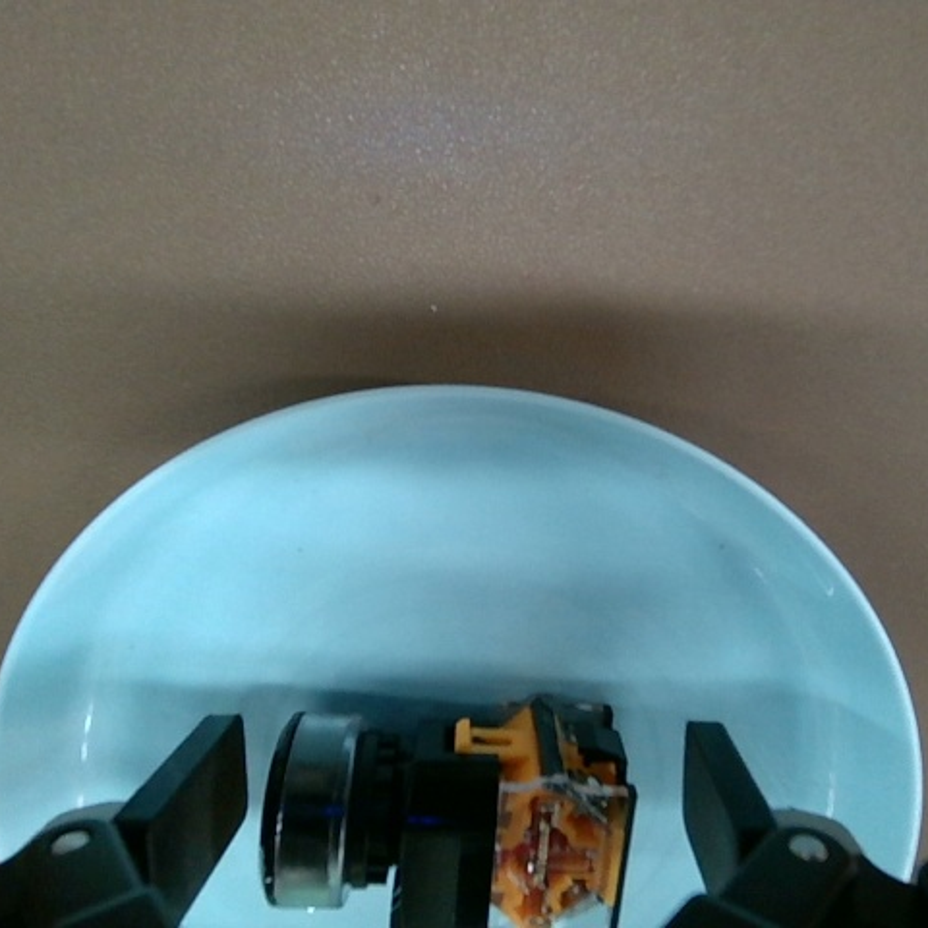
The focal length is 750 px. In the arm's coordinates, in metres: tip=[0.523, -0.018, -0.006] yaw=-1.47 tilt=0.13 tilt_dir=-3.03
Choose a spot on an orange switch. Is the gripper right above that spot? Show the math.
Orange switch: at (548, 836)
Where the gripper would land: (471, 739)
Gap right in the picture ≈ 0.016 m
Gap up in the picture ≈ -0.001 m
Picture right, in the arm's axes = (cos(yaw), sin(yaw)) = (cos(-1.47), sin(-1.47)) = (0.101, -0.995)
Picture up, in the arm's axes = (-sin(yaw), cos(yaw)) = (0.995, 0.101)
Move = gap right × picture right + gap up × picture up = 0.016 × (0.101, -0.995) + (-0.001) × (0.995, 0.101) = (0.001, -0.016) m
Target = tip + move = (0.523, -0.018) + (0.001, -0.016) = (0.524, -0.034) m
Distance to move = √(0.001² + (-0.016)²) = 0.016 m
Lined up (within 0.02 m)? 0.016 < 0.02, so yes
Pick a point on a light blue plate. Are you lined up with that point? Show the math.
Light blue plate: at (459, 544)
Where the gripper would land: (471, 739)
Gap right in the picture ≈ 0.000 m
Gap up in the picture ≈ 0.046 m
Picture right, in the arm's axes = (cos(yaw), sin(yaw)) = (cos(-1.47), sin(-1.47)) = (0.101, -0.995)
Picture up, in the arm's axes = (-sin(yaw), cos(yaw)) = (0.995, 0.101)
Move = gap right × picture right + gap up × picture up = 0.000 × (0.101, -0.995) + 0.046 × (0.995, 0.101) = (0.046, 0.005) m
Target = tip + move = (0.523, -0.018) + (0.046, 0.005) = (0.569, -0.013) m
Distance to move = √(0.046² + 0.005²) = 0.046 m
Lined up (within 0.02 m)? 0.046 ≥ 0.02, so no
